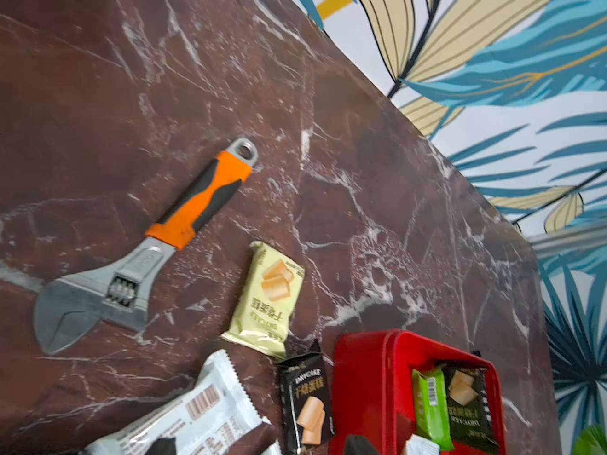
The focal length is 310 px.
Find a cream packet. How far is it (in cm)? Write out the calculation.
Position in the image: (261, 318)
Endpoints: (252, 348), (282, 254)
Span in pixels = √((282 - 252)² + (348 - 254)²) = 99 px
Real span ≈ 7.3 cm
Depth = focal length × real span / span in pixels = 310 × 7.3 / 99 = 22.9 cm
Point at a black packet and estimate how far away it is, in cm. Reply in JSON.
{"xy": [304, 385], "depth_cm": 23.7}
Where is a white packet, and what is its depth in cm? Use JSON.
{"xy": [209, 416], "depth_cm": 19.3}
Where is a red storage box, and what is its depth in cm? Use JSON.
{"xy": [378, 359], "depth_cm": 24.3}
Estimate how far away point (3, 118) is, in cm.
17.7
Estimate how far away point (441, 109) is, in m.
0.465
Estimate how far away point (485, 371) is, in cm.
32.3
